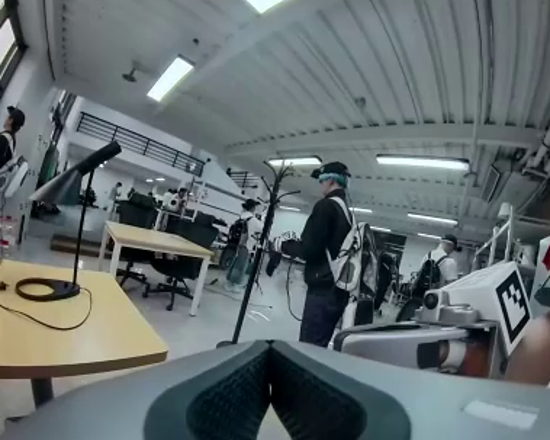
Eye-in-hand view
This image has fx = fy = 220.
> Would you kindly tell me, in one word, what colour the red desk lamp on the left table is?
Black
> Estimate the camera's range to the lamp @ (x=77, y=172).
About 1.7 ft
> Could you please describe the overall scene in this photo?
This is a large indoor workspace with a high white ceiling, bright strip lights and a railed upper level. Several people are standing around, some wearing backpacks, among desks, office chairs and equipment. A coat stand is near the middle, and dark gripper fingers are visible at the bottom edge.
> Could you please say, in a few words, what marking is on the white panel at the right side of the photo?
A black-and-white square marker pattern
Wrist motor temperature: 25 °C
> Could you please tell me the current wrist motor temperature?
The wrist motor temperature is 25 °C.
